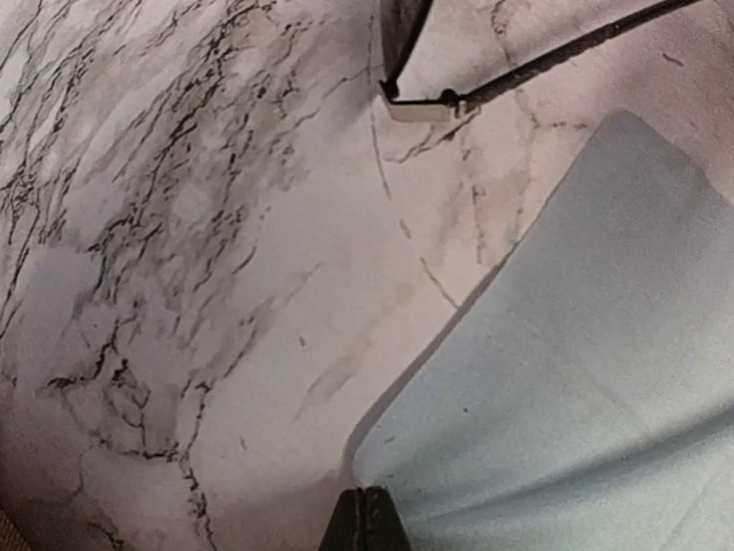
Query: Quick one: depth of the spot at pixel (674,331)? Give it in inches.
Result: 3.8 inches
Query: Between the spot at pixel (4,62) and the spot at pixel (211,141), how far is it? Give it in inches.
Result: 4.1 inches
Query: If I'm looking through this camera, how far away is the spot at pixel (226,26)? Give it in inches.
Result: 4.4 inches
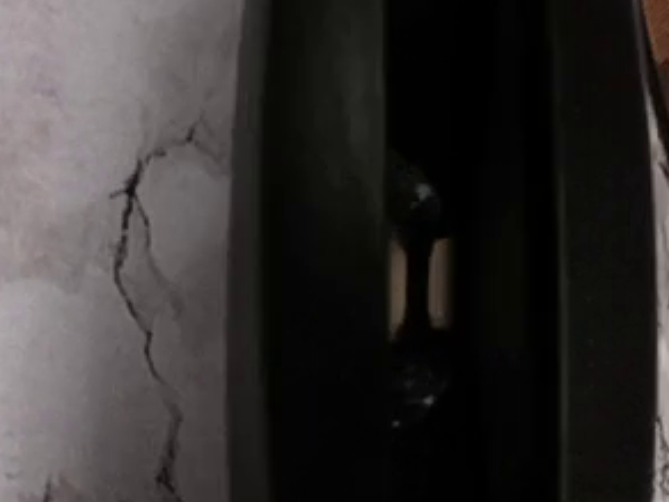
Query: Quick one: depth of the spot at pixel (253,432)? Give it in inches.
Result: 2.8 inches
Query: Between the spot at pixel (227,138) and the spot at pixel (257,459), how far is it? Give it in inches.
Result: 2.7 inches
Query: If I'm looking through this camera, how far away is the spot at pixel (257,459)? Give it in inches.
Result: 2.8 inches
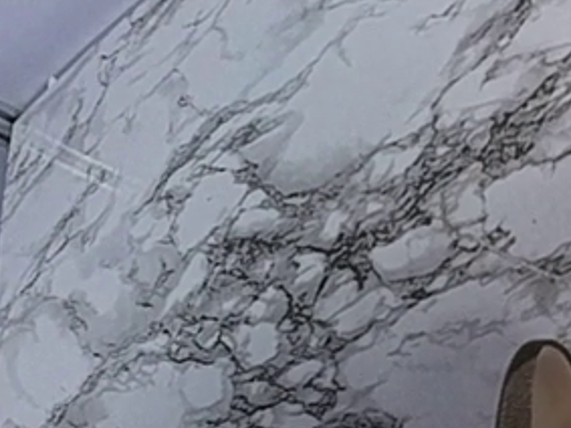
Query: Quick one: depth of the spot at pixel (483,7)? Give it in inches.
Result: 12.5 inches
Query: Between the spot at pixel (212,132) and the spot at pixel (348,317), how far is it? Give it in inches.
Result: 6.7 inches
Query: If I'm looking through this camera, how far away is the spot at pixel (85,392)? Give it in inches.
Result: 16.6 inches
